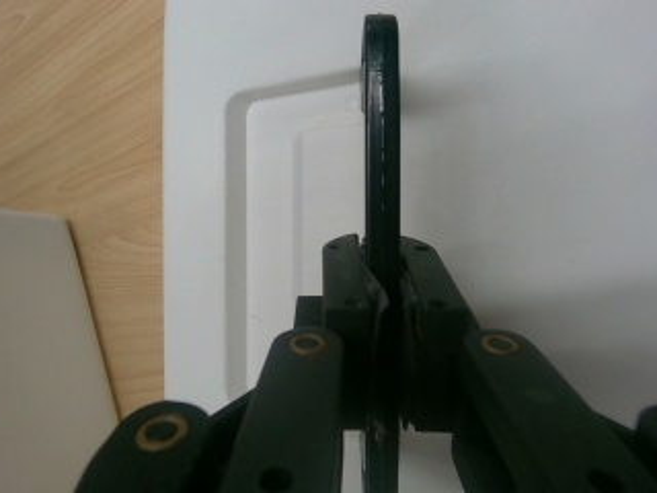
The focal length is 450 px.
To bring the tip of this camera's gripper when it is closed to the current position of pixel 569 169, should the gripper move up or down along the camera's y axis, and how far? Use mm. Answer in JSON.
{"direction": "up", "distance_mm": 35}

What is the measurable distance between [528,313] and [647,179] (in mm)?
61

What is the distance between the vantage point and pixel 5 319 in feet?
0.922

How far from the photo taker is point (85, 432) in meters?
0.292

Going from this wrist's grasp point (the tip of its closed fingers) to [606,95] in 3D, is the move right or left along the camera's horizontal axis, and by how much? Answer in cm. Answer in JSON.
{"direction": "right", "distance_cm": 8.8}

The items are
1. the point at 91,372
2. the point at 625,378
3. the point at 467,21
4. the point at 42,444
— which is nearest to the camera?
the point at 625,378

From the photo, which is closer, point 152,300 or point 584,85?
point 584,85

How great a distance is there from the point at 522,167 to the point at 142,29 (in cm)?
28.4

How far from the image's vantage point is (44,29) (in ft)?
1.258

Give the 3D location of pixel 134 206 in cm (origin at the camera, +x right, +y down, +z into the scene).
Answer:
(-13.8, -2.8, 31.9)

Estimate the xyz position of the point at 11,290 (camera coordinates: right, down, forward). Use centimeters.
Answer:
(-20.7, 2.9, 29.2)

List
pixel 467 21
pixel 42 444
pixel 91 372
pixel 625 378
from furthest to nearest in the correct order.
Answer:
pixel 91 372, pixel 42 444, pixel 467 21, pixel 625 378

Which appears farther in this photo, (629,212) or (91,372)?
(91,372)

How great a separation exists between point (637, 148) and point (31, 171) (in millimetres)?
434

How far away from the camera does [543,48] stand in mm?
165

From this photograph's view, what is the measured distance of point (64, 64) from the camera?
1.204ft

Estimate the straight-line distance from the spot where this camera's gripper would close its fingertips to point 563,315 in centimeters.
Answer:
9.3

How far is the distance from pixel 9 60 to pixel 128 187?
21.5 centimetres

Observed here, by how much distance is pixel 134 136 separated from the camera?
320 mm

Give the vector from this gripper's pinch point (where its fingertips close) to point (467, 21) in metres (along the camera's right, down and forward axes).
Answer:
(0.045, -0.097, 0.065)

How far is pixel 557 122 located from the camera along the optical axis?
0.162m

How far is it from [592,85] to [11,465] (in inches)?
13.35

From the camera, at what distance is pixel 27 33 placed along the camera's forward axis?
396 millimetres

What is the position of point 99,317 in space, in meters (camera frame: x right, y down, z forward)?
(-0.171, 0.053, 0.336)

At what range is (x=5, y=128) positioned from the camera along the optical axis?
0.411 meters

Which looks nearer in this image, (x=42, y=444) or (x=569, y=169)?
(x=569, y=169)

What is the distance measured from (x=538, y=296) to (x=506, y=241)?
24mm
